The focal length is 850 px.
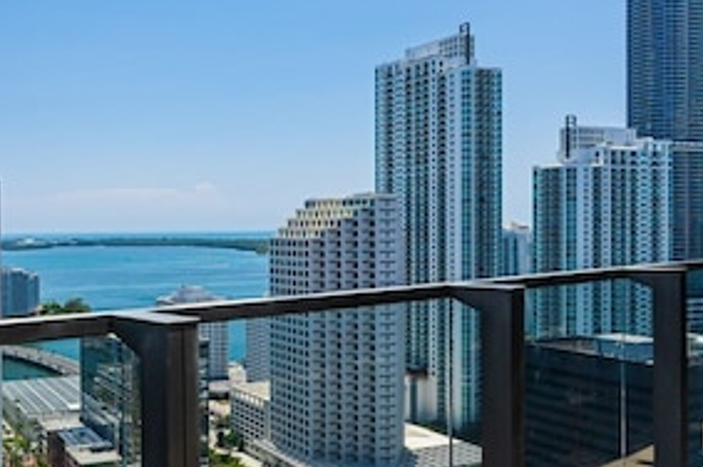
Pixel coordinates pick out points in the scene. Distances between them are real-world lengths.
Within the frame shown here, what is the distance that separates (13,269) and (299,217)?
12789 millimetres

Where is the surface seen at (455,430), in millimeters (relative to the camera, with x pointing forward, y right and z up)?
(2176, 274, -512)

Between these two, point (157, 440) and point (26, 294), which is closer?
point (157, 440)

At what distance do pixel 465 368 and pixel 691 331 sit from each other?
1.16 meters

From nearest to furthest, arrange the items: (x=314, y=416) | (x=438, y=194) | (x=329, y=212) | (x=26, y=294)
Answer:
1. (x=314, y=416)
2. (x=329, y=212)
3. (x=26, y=294)
4. (x=438, y=194)

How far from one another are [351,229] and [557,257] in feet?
26.8

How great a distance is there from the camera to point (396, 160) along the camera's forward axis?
24962 millimetres

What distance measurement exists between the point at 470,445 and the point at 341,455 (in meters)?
0.41

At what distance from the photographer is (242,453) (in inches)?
68.0

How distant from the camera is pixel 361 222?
10148 millimetres

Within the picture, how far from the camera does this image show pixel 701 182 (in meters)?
17.0

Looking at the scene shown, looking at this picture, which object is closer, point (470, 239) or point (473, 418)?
point (473, 418)

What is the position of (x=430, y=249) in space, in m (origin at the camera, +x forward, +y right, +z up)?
(20.47, 1.97, -0.40)

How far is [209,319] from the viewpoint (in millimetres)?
1699

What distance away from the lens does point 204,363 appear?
5.28ft

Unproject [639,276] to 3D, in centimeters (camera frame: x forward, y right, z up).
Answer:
(280, 98, -15)

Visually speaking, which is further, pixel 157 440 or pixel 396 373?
pixel 396 373

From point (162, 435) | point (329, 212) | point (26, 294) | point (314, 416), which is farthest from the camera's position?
point (26, 294)

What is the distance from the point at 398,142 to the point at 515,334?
23.2m

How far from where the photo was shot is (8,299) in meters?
19.0

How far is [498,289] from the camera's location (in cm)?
213

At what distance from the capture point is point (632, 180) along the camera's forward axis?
1660 cm

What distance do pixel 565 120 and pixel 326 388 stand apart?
25.0 metres
